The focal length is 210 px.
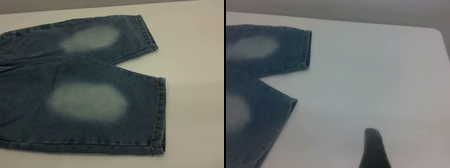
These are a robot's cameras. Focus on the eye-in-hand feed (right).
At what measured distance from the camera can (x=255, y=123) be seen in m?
0.488

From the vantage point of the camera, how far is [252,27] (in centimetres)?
71.9

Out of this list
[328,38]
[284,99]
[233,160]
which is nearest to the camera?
[233,160]

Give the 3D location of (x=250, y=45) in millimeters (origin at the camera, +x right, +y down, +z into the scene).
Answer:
(-265, -127, 666)

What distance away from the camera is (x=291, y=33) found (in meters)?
0.704

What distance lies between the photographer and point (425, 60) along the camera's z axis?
0.639 metres

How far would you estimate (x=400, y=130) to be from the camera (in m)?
0.487

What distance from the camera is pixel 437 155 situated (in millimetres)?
455

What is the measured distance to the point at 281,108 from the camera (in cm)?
51.7

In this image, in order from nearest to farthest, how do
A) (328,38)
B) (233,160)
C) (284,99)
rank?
(233,160) < (284,99) < (328,38)

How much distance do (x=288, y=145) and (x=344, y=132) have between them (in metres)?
0.127

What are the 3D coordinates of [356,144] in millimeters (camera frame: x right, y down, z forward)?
(46, 127, 466)

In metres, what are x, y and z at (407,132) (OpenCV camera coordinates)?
(0.162, 0.106, 0.486)

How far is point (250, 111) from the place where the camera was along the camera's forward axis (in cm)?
50.9

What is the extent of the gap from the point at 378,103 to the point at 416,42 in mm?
281

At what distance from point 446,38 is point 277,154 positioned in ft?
2.458

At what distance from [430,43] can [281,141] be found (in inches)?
21.29

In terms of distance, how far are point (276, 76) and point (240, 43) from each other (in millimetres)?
187

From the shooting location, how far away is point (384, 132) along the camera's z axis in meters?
0.484

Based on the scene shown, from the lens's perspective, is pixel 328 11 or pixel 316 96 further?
pixel 328 11

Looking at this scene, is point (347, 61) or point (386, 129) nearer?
point (386, 129)

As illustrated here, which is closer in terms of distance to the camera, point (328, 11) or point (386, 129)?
point (386, 129)

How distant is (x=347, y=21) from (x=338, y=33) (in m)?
0.148
